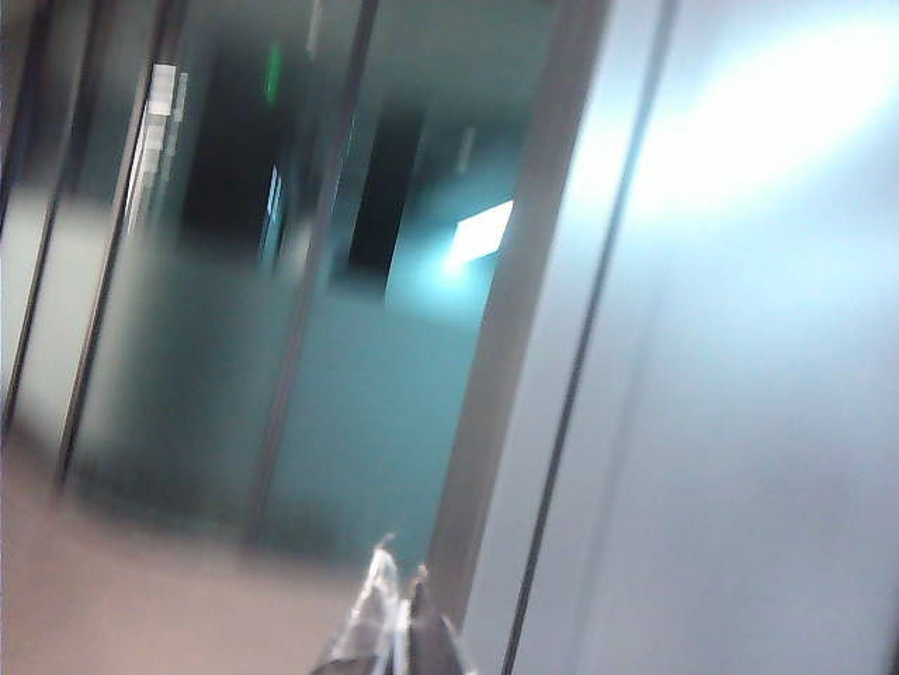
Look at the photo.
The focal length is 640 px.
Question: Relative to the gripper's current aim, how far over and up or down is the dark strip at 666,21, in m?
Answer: 0.099 meters to the right; 0.064 meters up.

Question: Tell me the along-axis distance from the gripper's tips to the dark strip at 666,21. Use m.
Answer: 0.256 meters.

